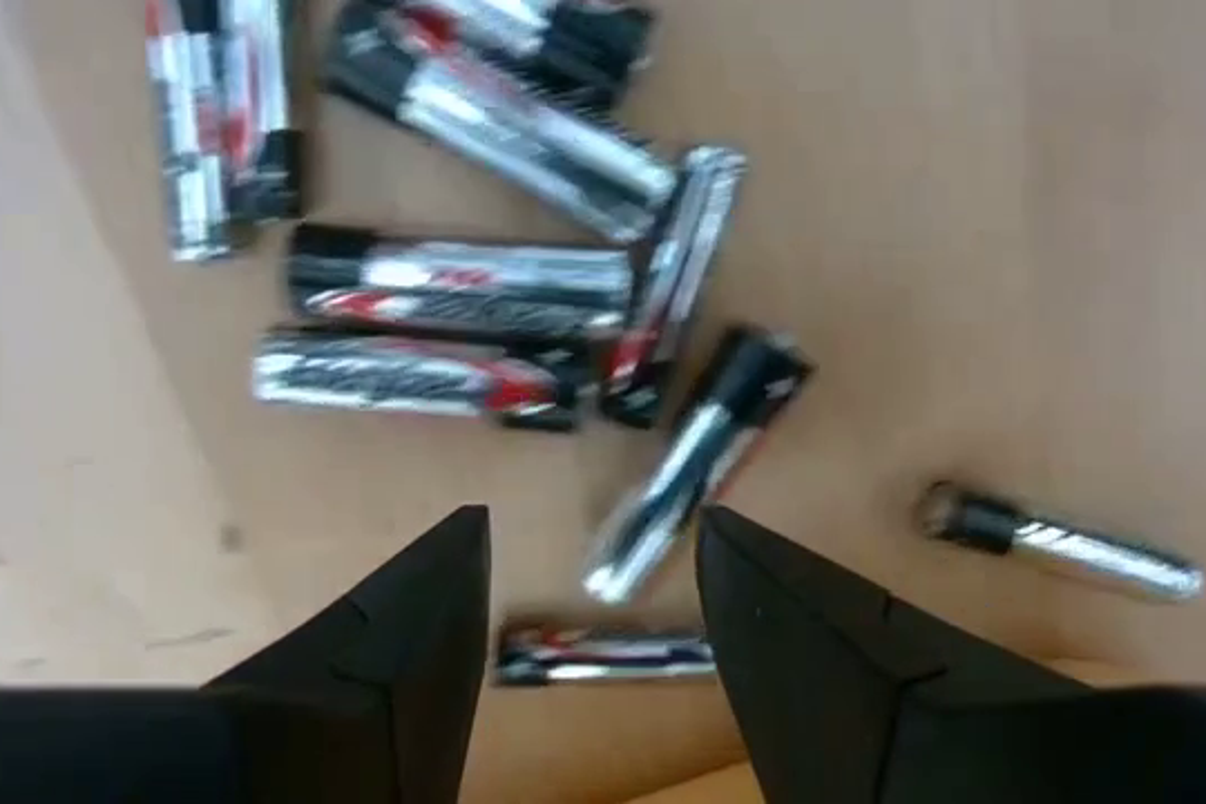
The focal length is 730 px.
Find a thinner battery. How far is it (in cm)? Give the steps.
Location: (322, 367)
Edge pixels: (253, 365), (584, 391)
Span in the image = sqrt((584 - 253)**2 + (391 - 365)**2) = 332 px
Physical span ~ 5.0 cm
Distance from the camera = focal length * physical span / span in the image = 730 * 5.0 / 332 = 11.0 cm
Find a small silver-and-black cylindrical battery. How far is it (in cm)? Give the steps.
Location: (490, 291)
Edge pixels: (286, 272), (629, 301)
Span in the image = sqrt((629 - 286)**2 + (301 - 272)**2) = 344 px
Physical span ~ 5.0 cm
Distance from the camera = focal length * physical span / span in the image = 730 * 5.0 / 344 = 10.6 cm
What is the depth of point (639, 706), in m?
0.137
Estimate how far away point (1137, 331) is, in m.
0.112
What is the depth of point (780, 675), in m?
0.082
